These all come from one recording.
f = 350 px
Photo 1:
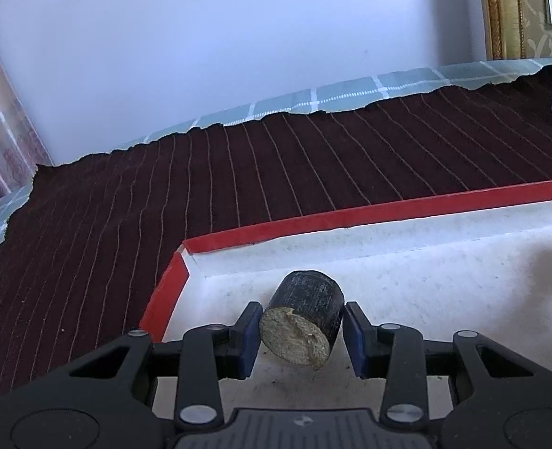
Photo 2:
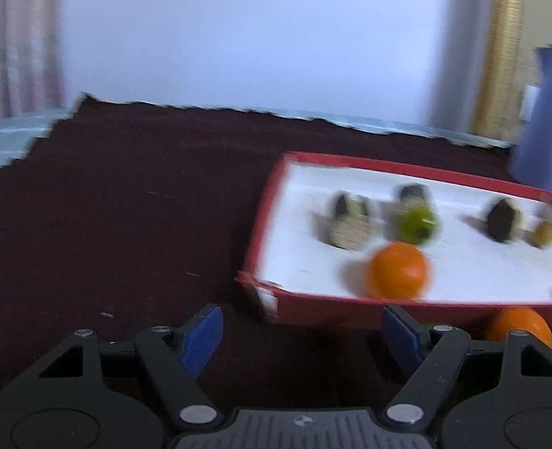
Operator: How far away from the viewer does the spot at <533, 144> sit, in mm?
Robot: 404 mm
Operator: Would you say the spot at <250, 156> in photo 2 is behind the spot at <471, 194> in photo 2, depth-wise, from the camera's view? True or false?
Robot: true
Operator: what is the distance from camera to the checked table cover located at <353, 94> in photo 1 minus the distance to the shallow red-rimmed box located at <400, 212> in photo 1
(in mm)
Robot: 233 mm
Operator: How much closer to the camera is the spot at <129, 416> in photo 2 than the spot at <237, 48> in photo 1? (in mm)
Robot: 621 mm
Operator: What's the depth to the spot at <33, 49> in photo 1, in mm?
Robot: 708 mm
